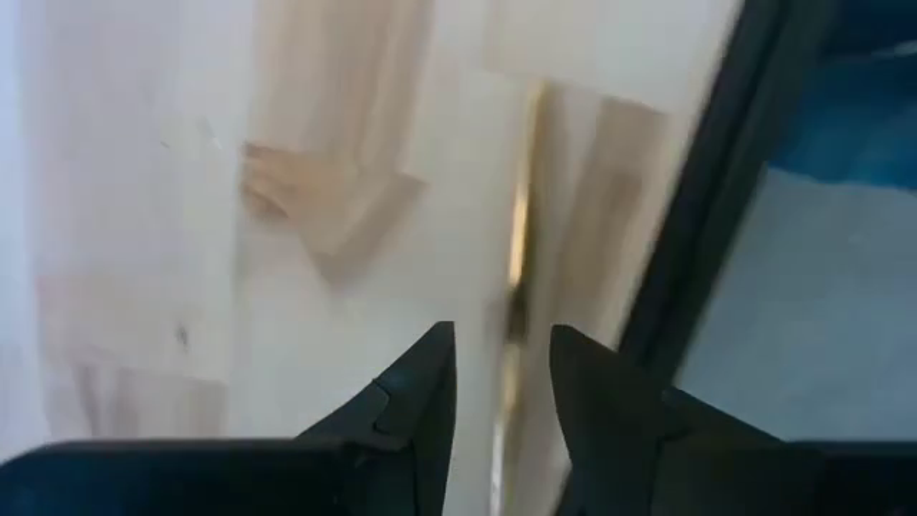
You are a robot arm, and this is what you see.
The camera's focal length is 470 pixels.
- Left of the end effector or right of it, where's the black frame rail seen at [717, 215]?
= right
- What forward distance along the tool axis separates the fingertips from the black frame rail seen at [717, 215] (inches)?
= 0.5
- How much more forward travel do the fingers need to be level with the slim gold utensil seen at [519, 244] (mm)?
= 12
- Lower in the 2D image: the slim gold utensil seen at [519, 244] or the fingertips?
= the fingertips
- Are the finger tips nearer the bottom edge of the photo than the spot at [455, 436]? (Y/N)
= N
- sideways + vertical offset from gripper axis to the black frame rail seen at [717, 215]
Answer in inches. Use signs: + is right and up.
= [2.0, 1.1]
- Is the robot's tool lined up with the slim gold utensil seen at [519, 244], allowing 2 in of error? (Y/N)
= Y
